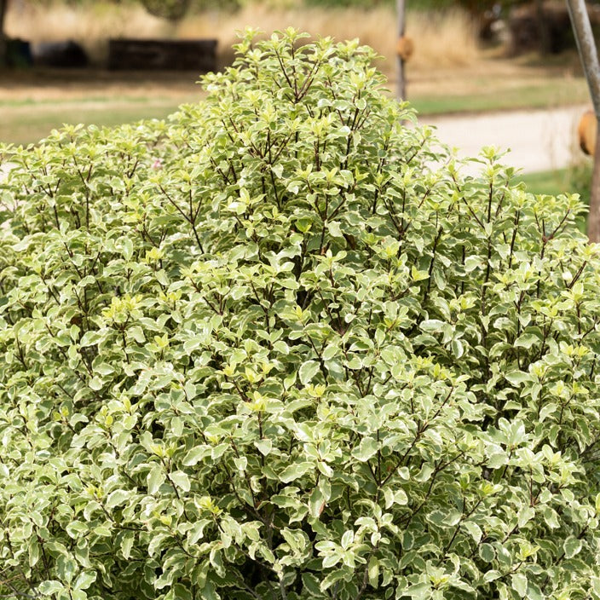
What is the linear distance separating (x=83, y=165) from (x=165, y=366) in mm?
1174

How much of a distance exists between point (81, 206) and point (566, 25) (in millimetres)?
32859

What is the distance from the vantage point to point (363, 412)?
279 cm

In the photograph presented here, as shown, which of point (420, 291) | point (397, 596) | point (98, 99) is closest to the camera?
point (397, 596)

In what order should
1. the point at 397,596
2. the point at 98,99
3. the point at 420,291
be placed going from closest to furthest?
the point at 397,596 → the point at 420,291 → the point at 98,99

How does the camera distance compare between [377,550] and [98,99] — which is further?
[98,99]

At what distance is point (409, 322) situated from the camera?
3.11 metres

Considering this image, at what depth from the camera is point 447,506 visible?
9.87 feet

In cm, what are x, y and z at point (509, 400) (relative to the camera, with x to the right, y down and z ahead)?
(69, 33, 326)

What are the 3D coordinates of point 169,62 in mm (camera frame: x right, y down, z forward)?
(-3344, -6067, 25203)

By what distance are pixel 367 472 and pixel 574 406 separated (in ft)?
2.53

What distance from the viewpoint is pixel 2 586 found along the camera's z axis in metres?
3.21

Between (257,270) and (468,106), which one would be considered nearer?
(257,270)

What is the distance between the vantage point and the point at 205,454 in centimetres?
275

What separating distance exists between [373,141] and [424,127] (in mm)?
316

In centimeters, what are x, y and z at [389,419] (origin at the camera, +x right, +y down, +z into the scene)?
(26, 34, 283)

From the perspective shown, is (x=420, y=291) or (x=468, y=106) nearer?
(x=420, y=291)

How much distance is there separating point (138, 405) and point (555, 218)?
1.78 meters

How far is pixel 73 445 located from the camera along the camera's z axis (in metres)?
3.15

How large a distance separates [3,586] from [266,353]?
120 cm

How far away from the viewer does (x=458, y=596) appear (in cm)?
305

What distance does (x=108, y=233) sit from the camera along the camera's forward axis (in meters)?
3.50

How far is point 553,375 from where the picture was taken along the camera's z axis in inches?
129
